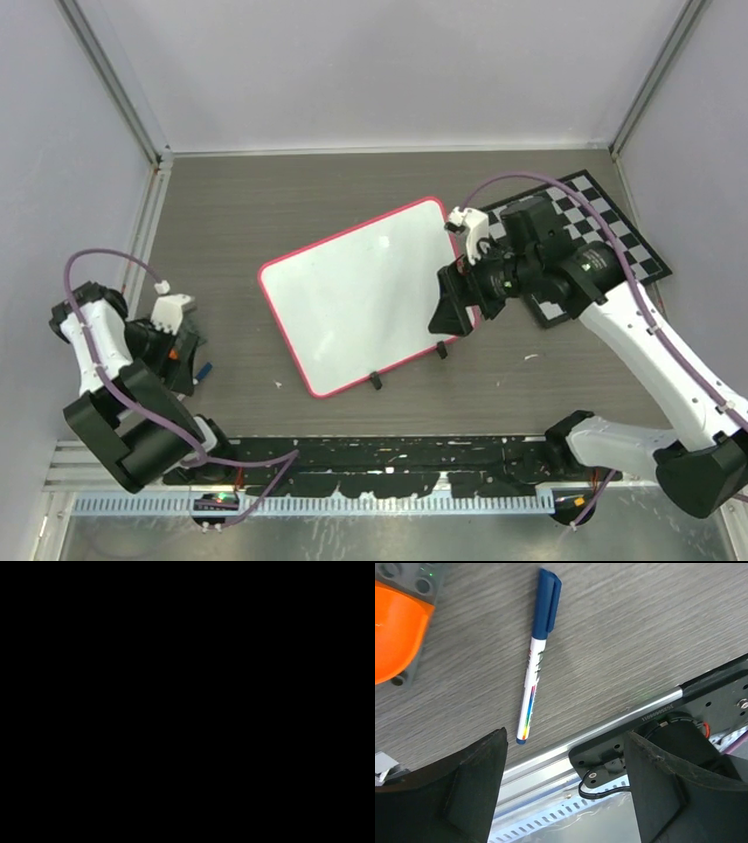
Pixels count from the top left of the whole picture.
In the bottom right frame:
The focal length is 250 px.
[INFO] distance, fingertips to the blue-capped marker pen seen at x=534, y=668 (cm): 5.9
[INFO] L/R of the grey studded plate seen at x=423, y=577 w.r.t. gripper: left
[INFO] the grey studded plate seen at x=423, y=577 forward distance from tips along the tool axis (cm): 5.6
